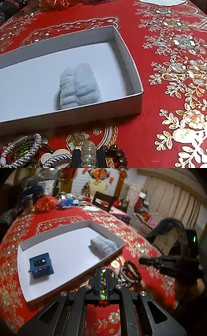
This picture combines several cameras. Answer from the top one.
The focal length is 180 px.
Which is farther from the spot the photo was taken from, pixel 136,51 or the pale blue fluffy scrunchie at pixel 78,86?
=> pixel 136,51
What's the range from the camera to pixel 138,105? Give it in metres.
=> 0.200 metres
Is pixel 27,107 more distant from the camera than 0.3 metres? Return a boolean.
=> false
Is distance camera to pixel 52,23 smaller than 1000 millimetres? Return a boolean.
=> true
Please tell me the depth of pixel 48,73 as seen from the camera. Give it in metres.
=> 0.307 metres
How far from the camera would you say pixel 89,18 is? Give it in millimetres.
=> 505 millimetres
